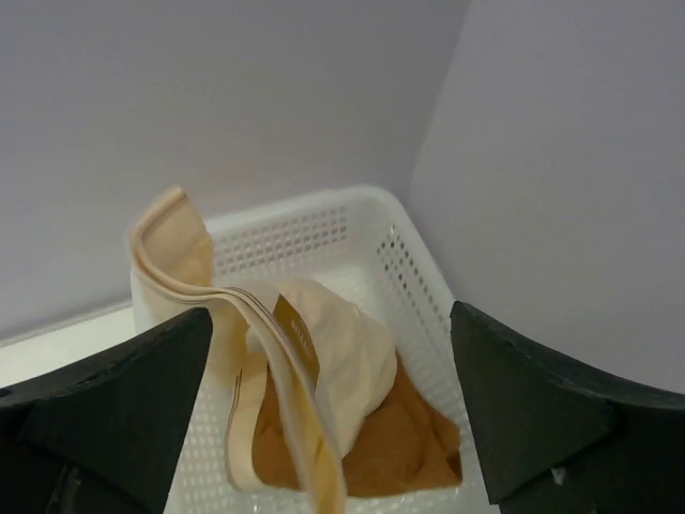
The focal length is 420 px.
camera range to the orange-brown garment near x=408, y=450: 361 millimetres
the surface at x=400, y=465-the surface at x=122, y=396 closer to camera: the surface at x=122, y=396
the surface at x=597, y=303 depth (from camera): 275 millimetres
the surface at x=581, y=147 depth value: 250 millimetres
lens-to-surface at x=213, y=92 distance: 283 millimetres
